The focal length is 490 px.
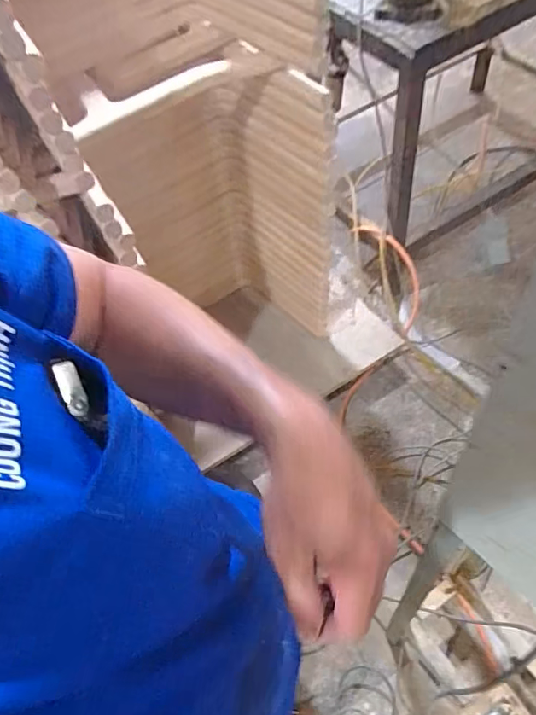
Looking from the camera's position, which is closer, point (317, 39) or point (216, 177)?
point (317, 39)

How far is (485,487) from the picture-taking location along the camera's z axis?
0.337 meters

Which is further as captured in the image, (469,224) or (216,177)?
(469,224)

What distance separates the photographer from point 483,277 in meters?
1.810

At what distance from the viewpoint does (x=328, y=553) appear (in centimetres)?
25.8

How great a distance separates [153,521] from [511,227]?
1894mm

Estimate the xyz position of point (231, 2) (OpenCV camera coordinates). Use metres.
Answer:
(-0.060, -0.667, 1.220)

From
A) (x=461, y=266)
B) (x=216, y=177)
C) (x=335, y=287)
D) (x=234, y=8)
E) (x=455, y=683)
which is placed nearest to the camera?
(x=455, y=683)

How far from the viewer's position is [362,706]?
1.026 metres

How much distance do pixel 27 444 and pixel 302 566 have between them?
157 mm

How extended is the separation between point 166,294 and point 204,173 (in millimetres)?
1268

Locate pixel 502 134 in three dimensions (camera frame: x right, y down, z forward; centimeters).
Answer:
(101.1, -87.2, 232.7)

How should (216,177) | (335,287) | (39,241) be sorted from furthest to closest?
(335,287) → (216,177) → (39,241)

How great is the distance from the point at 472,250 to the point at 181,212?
106.9cm

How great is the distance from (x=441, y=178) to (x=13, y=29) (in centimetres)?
195.5

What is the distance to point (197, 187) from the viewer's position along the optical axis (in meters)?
1.622

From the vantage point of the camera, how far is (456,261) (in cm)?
198.7

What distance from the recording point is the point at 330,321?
65.11 inches

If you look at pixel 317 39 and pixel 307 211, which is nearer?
pixel 317 39

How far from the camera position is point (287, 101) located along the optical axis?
124.9cm

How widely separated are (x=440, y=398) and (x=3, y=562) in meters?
1.589

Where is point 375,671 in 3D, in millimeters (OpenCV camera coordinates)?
(273, 800, 1065)

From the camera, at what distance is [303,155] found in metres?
1.301
